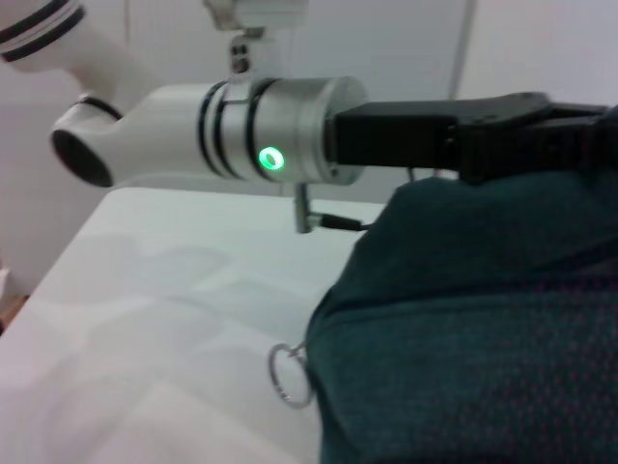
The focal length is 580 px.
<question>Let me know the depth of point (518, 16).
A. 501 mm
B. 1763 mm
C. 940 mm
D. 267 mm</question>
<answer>C</answer>
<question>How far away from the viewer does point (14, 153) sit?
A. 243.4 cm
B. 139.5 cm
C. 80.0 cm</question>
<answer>B</answer>
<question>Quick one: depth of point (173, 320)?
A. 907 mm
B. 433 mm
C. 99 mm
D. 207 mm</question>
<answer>B</answer>
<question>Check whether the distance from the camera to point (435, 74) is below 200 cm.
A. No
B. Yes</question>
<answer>B</answer>
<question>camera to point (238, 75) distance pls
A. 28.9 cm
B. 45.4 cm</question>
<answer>A</answer>
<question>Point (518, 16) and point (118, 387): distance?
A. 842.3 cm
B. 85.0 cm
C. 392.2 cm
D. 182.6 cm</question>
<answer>B</answer>
